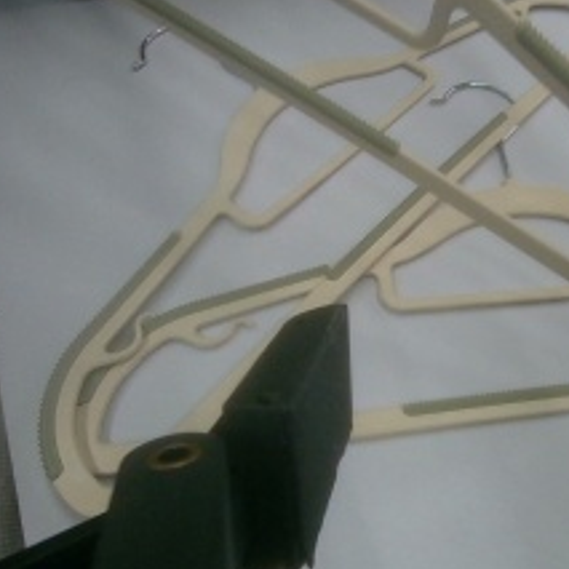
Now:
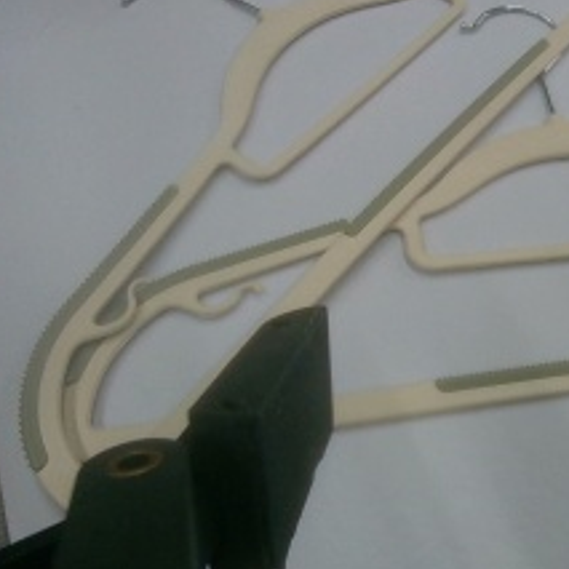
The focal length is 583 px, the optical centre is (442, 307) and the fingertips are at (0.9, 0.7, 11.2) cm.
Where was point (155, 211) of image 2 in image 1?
[160, 254]
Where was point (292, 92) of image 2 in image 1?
[283, 152]
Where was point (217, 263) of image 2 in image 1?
[214, 300]
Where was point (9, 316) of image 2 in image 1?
[25, 344]
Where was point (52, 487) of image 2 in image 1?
[67, 494]
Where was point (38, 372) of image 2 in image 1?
[57, 390]
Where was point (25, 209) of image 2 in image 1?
[42, 249]
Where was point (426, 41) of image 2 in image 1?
[401, 110]
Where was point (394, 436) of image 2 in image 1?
[365, 453]
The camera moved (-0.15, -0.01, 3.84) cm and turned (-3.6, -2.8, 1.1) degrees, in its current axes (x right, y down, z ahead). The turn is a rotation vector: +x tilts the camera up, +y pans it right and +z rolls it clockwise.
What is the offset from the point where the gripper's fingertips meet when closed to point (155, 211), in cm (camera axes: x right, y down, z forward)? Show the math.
Match in image 1: (160, 254)
Lens distortion: small
With the camera's turn undone = (160, 254) rotated by (3.6, 2.8, -1.1) degrees = (191, 223)
Parallax in x = 191 - 155 = 36 px
Pixels from centre = 191 - 442 = -251 px
Depth = (focal length · move right - pixels from centre · move ahead) / parallax = (583 · (-0.15) - (-251) · 3.84) / 36 = (-87.45 - (-963.84)) / 36 = 876.39 / 36 = 24.3 cm
Right of the camera = (x - centre x) · depth / focal length = (155 - 442) · 24.3 / 583 = -12.0 cm
Down from the camera = (y - centre y) · depth / focal length = (211 - 307) · 24.3 / 583 = -4.0 cm
From the fingertips = (right, down, depth) - fingertips = (-12.0, -4.0, 24.3) - (0.9, 0.7, 11.2) = (-12.9, -4.7, 13.1) cm
Between the fingers? no
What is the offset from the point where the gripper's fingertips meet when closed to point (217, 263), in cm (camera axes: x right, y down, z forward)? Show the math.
Match in image 1: (214, 300)
Lens distortion: small
With the camera's turn undone = (214, 300) rotated by (3.6, 2.8, -1.1) degrees = (245, 268)
Parallax in x = 245 - 217 = 28 px
Pixels from centre = 245 - 442 = -197 px
Depth = (focal length · move right - pixels from centre · move ahead) / parallax = (583 · (-0.15) - (-197) · 3.84) / 28 = (-87.45 - (-756.48)) / 28 = 669.03 / 28 = 23.9 cm
Right of the camera = (x - centre x) · depth / focal length = (217 - 442) · 23.9 / 583 = -9.2 cm
Down from the camera = (y - centre y) · depth / focal length = (263 - 307) · 23.9 / 583 = -1.8 cm
From the fingertips = (right, down, depth) - fingertips = (-9.2, -1.8, 23.9) - (0.9, 0.7, 11.2) = (-10.1, -2.5, 12.7) cm
Between the fingers? no
